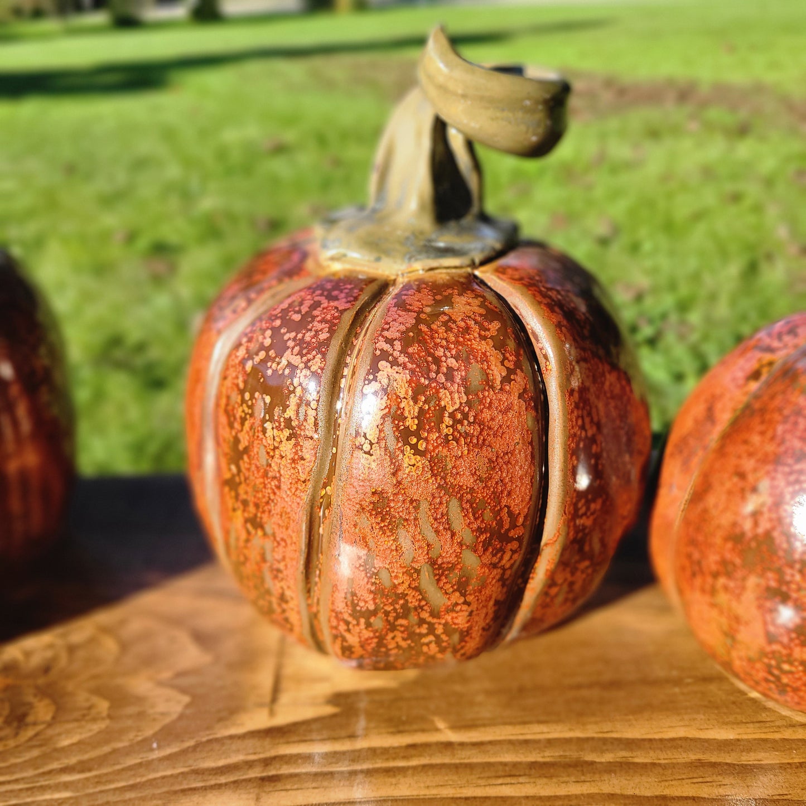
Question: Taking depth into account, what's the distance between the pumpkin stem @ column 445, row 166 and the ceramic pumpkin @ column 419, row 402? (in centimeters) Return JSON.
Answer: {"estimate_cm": 9.6}

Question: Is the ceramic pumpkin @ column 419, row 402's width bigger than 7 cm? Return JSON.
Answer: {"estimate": true}

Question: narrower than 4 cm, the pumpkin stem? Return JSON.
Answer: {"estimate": false}

